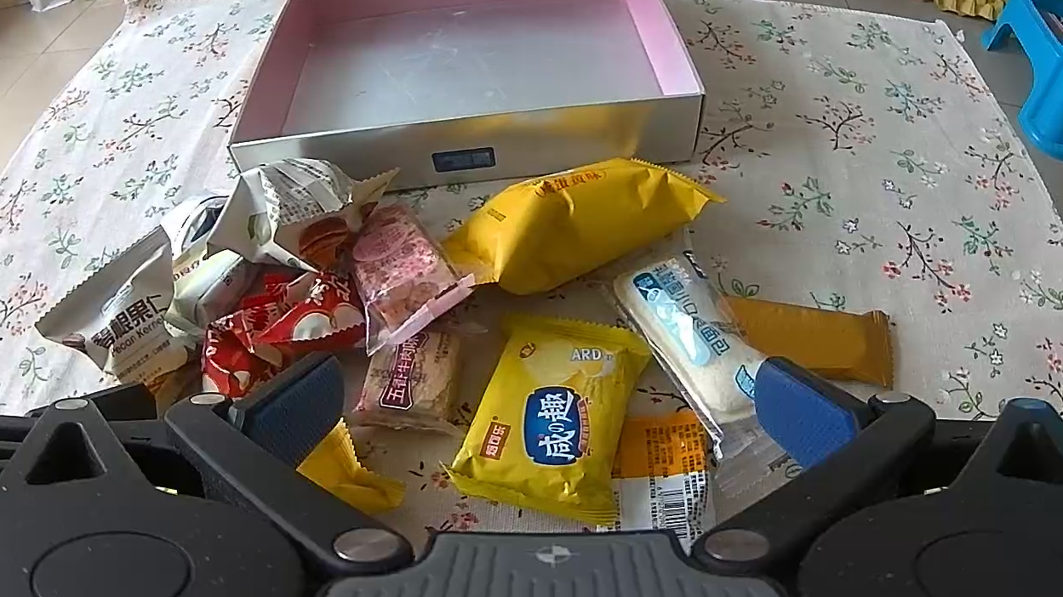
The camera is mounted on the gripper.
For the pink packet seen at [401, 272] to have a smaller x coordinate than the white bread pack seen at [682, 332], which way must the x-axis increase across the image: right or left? Right.
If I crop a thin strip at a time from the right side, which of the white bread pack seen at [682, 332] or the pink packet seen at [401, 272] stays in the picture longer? The pink packet.
